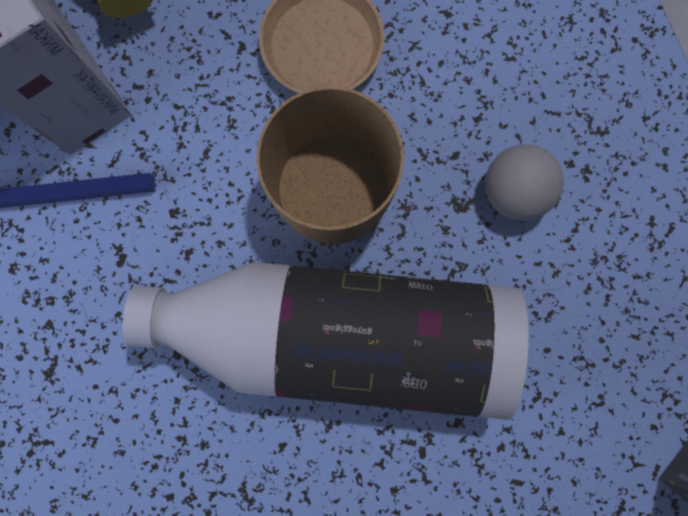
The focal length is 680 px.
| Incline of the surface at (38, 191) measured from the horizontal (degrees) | 0 |
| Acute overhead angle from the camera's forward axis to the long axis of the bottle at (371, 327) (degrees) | 82 |
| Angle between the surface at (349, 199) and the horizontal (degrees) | 0 |
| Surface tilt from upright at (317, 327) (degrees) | 85 |
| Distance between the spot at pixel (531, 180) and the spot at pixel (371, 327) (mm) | 112 |
